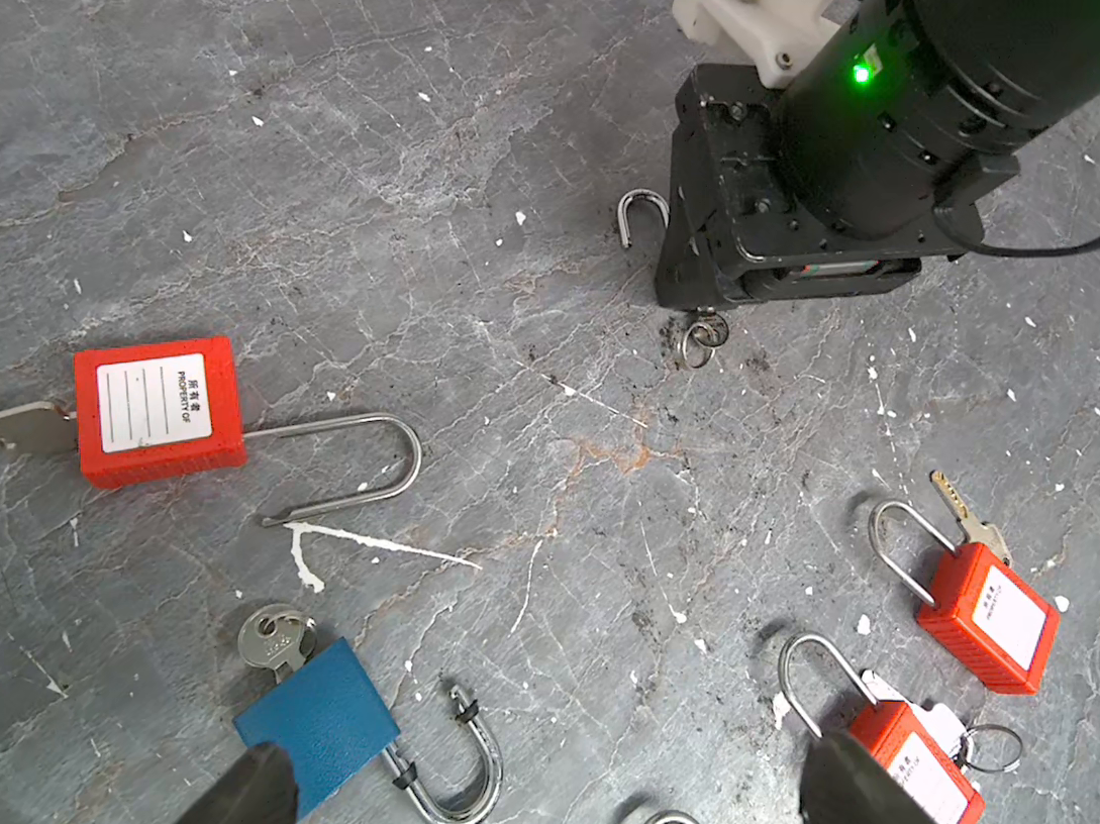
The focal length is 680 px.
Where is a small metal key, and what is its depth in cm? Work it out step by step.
Pixel: (974, 525)
Endpoints: (933, 484), (1009, 562)
Size in the image = sqrt((1009 - 933)**2 + (562 - 484)**2) = 109 px
True size ~ 4.8 cm
Depth = focal length * true size / size in the image = 680 * 4.8 / 109 = 29.9 cm
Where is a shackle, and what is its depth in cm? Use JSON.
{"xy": [671, 816], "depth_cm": 23.2}
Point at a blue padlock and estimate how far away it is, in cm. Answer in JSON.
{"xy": [321, 715], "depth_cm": 20.6}
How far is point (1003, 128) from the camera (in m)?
0.169
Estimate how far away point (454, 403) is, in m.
0.265
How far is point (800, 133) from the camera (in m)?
0.211
